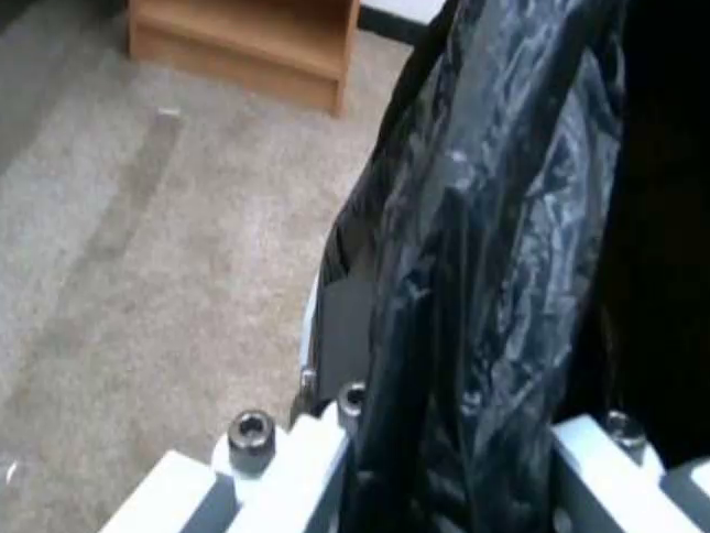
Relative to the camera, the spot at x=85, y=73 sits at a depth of 89.3 centimeters.
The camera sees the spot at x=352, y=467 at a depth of 8.7 centimeters.
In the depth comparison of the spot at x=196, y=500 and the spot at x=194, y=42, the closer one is the spot at x=196, y=500.
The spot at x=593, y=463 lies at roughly 8.0 centimeters from the camera.
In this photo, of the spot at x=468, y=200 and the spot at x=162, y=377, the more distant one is the spot at x=162, y=377.
